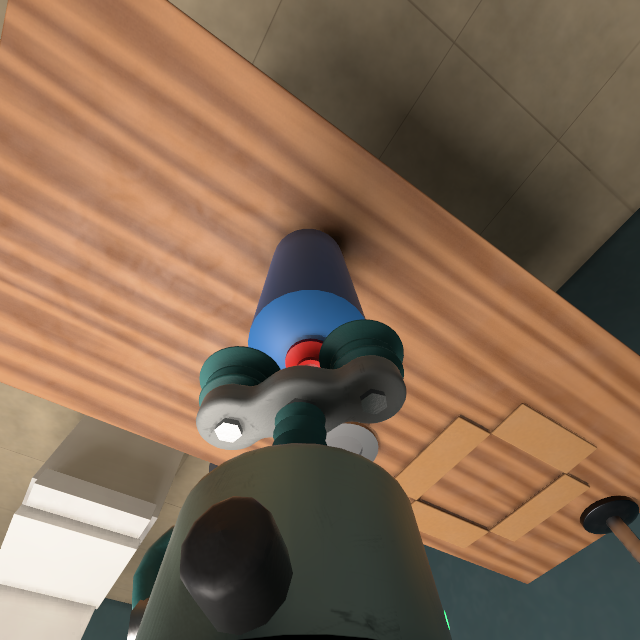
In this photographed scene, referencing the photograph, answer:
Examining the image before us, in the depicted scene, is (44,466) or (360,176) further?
(44,466)

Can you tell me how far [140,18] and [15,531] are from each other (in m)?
1.54

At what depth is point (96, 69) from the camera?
27.4 centimetres

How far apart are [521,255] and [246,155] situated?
1233 millimetres

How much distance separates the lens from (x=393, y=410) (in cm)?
11.1

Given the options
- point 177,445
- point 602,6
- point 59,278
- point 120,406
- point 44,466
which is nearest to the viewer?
point 59,278

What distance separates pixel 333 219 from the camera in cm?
33.4

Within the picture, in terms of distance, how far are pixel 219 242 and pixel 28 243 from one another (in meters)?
0.19

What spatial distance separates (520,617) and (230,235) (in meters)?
1.22

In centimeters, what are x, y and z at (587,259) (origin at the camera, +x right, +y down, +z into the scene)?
(99.3, -22.5, 125.2)

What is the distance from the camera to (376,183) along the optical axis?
321 millimetres

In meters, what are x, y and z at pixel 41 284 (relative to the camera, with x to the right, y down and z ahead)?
(-0.291, -0.037, 0.352)

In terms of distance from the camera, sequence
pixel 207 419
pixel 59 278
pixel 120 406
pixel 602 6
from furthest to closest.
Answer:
1. pixel 602 6
2. pixel 120 406
3. pixel 59 278
4. pixel 207 419

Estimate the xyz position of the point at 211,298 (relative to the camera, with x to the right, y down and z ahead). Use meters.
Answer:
(-0.118, -0.023, 0.366)

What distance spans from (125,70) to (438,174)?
3.370 ft

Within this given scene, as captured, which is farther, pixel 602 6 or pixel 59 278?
pixel 602 6

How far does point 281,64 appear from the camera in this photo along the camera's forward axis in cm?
95.7

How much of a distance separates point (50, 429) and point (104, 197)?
5.506 feet

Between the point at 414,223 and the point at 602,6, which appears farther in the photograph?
the point at 602,6

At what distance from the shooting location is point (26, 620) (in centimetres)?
121.4

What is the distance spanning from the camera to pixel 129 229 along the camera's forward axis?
13.02 inches

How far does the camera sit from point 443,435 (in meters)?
0.46

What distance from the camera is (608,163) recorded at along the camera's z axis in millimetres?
1107
